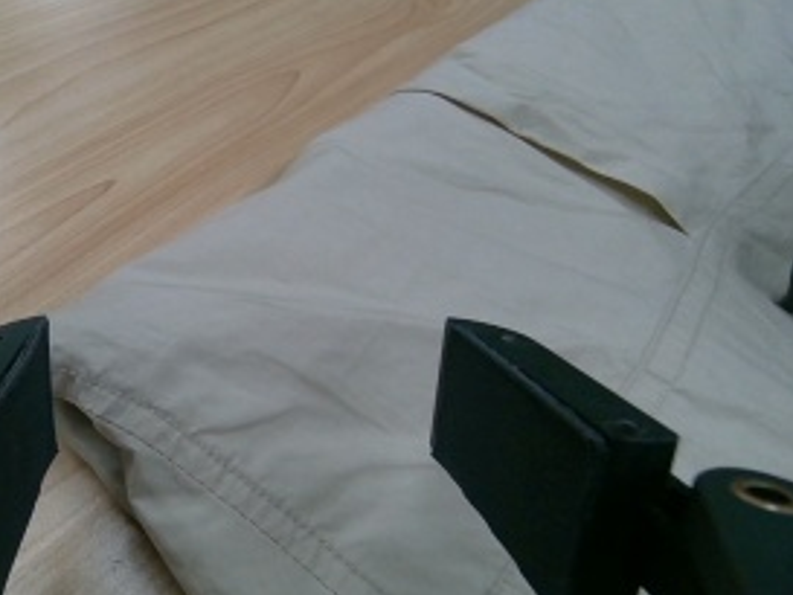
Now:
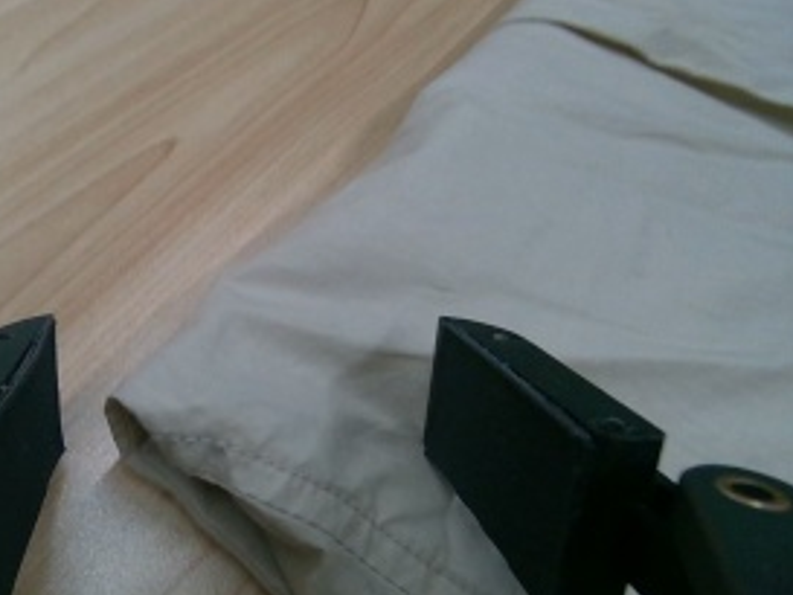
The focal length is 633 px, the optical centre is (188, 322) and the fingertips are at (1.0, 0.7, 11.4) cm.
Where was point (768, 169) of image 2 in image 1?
[582, 220]
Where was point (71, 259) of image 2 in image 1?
[16, 264]
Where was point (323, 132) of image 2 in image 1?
[235, 178]
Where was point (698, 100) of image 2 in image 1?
[542, 163]
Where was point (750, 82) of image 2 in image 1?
[581, 155]
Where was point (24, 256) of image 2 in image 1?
out of view
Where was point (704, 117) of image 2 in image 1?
[540, 177]
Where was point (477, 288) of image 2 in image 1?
[312, 281]
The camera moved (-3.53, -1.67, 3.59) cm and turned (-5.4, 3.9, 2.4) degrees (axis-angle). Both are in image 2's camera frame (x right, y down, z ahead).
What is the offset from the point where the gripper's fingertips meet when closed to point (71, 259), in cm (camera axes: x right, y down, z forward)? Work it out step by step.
Match in image 1: (16, 264)
Lens distortion: small
Corrected for the turn = (16, 264) rotated by (5.4, -3.9, -2.4) degrees = (-37, 210)
Disparity in x = -37 - 71 = -108 px
Pixels from centre = -37 - 188 = -225 px
Depth = (focal length * move right - pixels from centre * move ahead) / disparity = (633 * (-3.53) - (-225) * 3.59) / (-108) = (-2234.49 - (-807.75)) / (-108) = -1426.74 / (-108) = 13.2 cm
Right of the camera = (x - centre x) * depth / focal length = (71 - 188) * 13.2 / 633 = -2.4 cm
Down from the camera = (y - centre y) * depth / focal length = (259 - 322) * 13.2 / 633 = -1.3 cm
Offset = (right, down, depth) - fingertips = (-2.4, -1.3, 13.2) - (1.0, 0.7, 11.4) = (-3.4, -2.0, 1.8) cm
Would closing now pinch that exact spot? no
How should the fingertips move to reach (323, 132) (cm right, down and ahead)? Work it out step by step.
Match in image 1: (235, 178)
Lens distortion: small
Corrected for the turn = (235, 178) rotated by (5.4, -3.9, -2.4) degrees = (185, 113)
Disparity in x = 185 - 323 = -138 px
Pixels from centre = 185 - 188 = -3 px
Depth = (focal length * move right - pixels from centre * move ahead) / disparity = (633 * (-3.53) - (-3) * 3.59) / (-138) = (-2234.49 - (-10.77)) / (-138) = -2223.72 / (-138) = 16.1 cm
Right of the camera = (x - centre x) * depth / focal length = (323 - 188) * 16.1 / 633 = 3.4 cm
Down from the camera = (y - centre y) * depth / focal length = (132 - 322) * 16.1 / 633 = -4.8 cm
Offset = (right, down, depth) - fingertips = (3.4, -4.8, 16.1) - (1.0, 0.7, 11.4) = (2.4, -5.5, 4.7) cm
Would closing now pinch that exact spot? no
